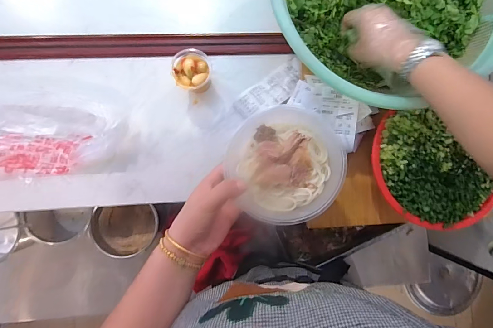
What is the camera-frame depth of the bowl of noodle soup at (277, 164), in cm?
40.8
